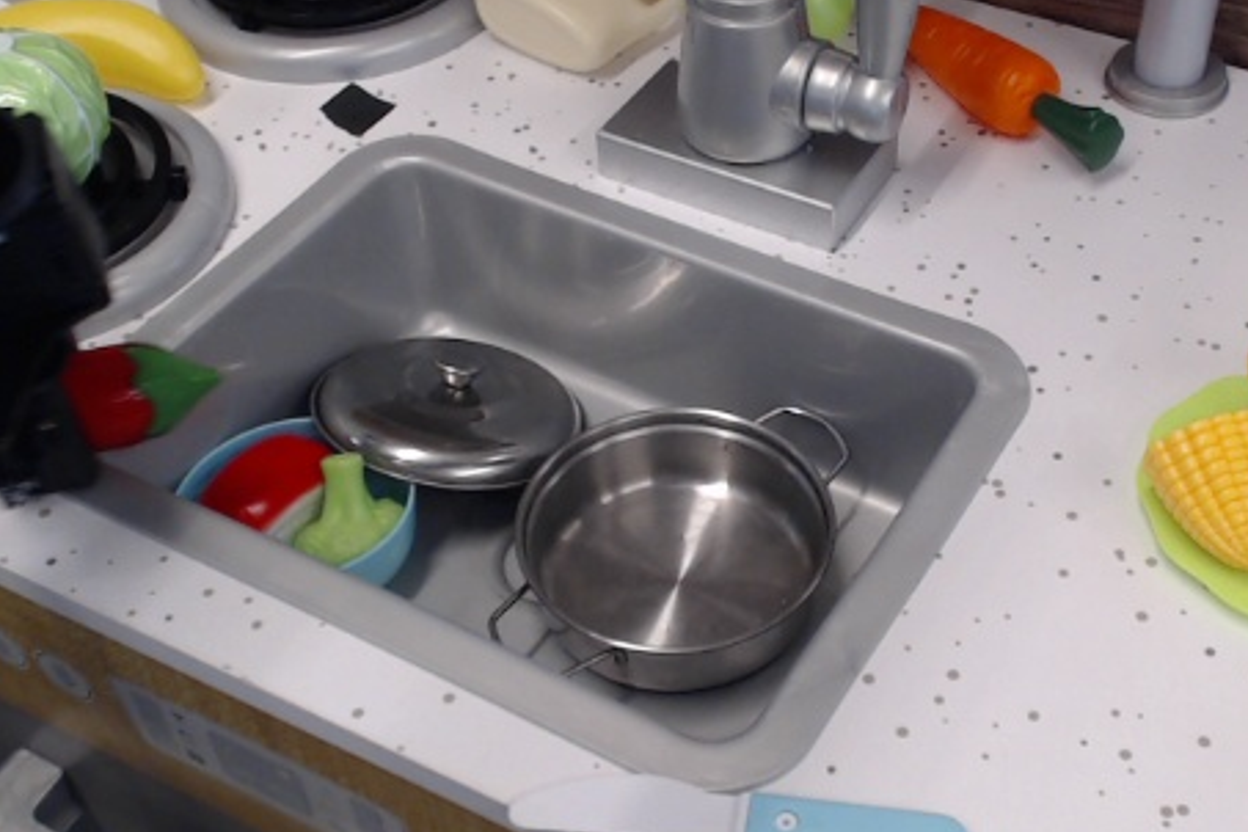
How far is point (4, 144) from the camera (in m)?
0.403
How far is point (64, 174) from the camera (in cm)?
41.5
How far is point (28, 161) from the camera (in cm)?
40.0
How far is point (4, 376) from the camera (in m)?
0.417
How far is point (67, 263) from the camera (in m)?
0.418
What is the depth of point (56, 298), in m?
0.426
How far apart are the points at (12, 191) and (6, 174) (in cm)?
0.6
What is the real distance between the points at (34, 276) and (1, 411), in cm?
3.5
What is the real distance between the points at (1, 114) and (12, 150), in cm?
1.3
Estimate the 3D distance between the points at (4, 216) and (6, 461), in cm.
6.2
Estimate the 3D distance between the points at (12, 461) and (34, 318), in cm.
3.7
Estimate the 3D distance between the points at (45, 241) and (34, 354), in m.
0.030
